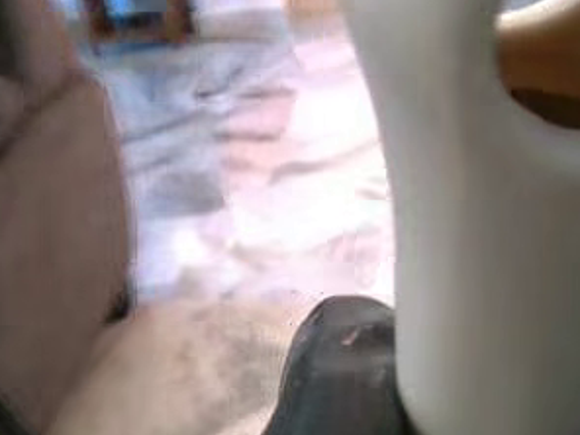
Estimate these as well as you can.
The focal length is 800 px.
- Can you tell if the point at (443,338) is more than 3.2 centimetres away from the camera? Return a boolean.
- true
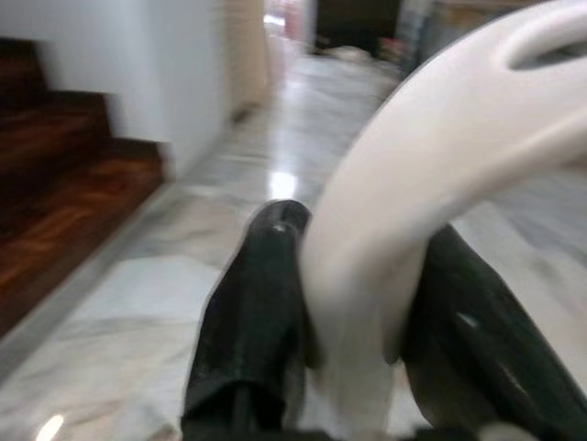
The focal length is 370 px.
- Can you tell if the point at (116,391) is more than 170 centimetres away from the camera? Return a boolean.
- false
